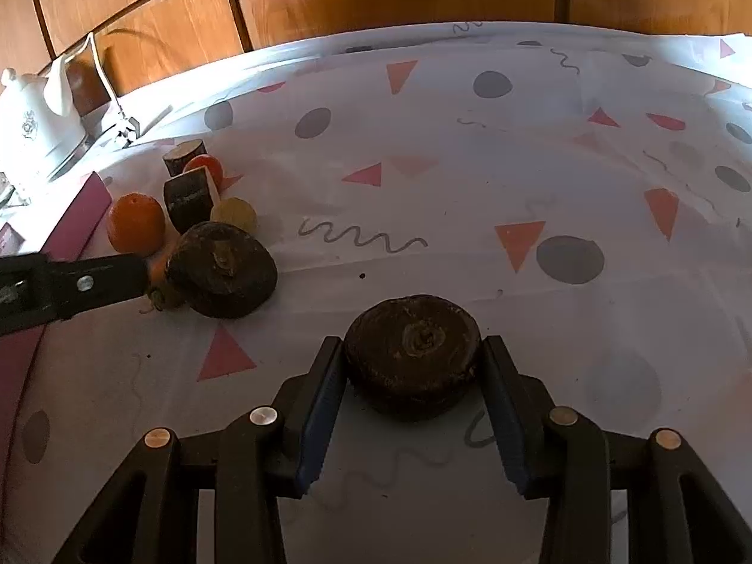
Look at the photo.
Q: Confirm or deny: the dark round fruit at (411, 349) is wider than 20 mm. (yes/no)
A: yes
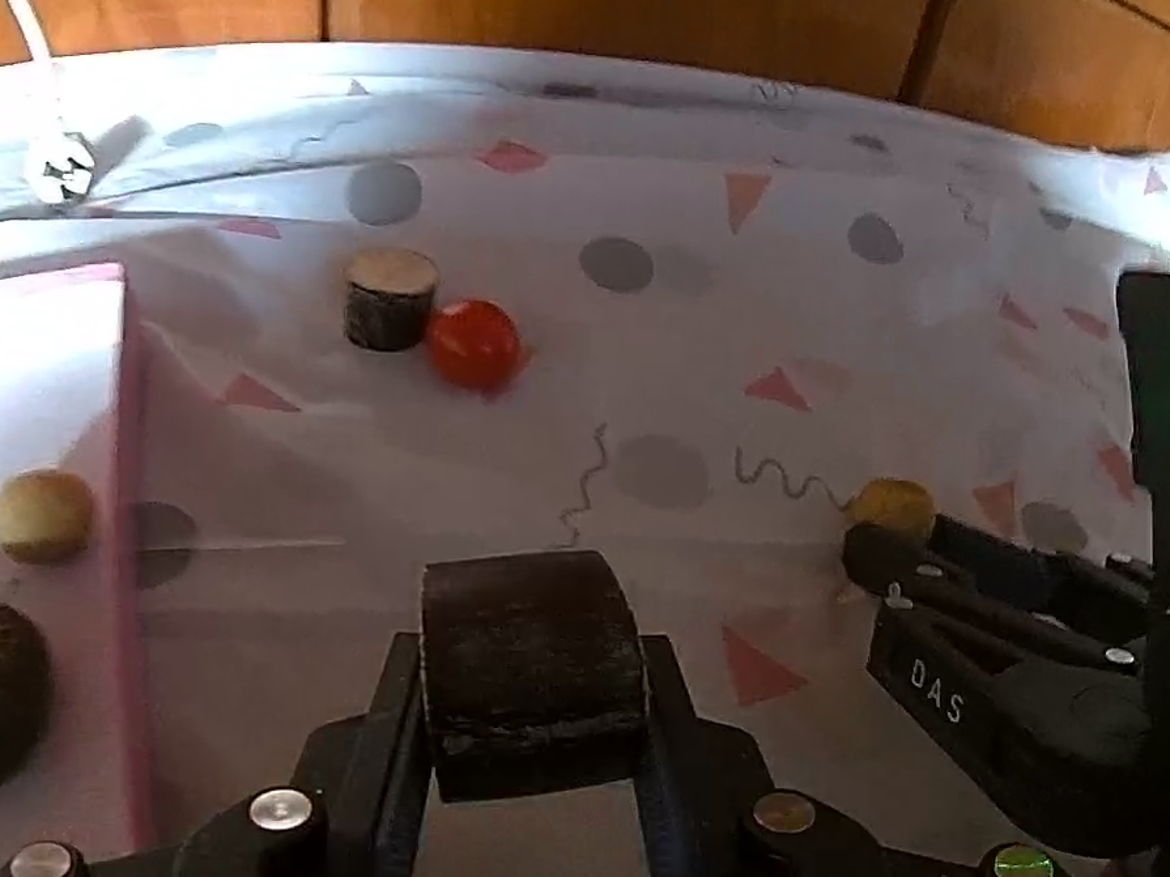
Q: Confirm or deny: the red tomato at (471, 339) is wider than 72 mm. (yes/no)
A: no
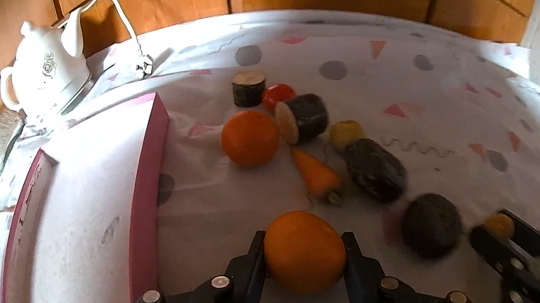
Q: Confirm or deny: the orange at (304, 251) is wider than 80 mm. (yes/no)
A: no
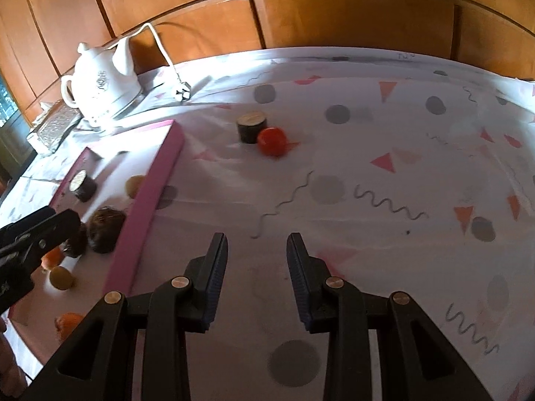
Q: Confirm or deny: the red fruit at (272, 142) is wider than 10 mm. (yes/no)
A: yes
